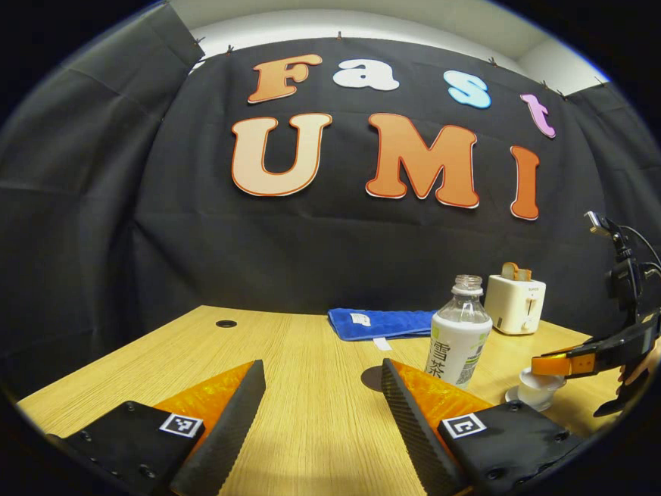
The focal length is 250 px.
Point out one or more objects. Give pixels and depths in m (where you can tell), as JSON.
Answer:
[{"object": "bottle", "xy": [457, 344], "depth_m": 0.177}, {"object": "teacup", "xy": [537, 388]}]

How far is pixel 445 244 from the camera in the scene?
618 mm

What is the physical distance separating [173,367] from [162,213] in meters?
0.502

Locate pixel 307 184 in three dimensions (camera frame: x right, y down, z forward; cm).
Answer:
(-5.8, -18.9, 60.9)

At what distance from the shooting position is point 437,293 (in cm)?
62.8

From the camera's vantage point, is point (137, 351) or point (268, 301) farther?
point (268, 301)

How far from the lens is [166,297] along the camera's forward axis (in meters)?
0.568

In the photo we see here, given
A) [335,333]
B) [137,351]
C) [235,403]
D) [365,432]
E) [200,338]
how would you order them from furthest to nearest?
[335,333], [200,338], [137,351], [365,432], [235,403]

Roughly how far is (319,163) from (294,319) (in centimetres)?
46.7

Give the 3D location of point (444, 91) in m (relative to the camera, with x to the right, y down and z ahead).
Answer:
(0.399, -0.624, 0.603)

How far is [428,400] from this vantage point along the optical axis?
87 millimetres

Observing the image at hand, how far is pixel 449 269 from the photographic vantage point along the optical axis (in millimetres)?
623

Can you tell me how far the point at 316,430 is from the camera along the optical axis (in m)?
0.190

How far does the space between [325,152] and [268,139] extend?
6.73 inches

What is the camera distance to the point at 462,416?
62 mm

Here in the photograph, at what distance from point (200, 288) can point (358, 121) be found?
0.706m

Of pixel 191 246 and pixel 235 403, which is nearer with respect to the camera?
pixel 235 403

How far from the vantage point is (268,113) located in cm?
61.6
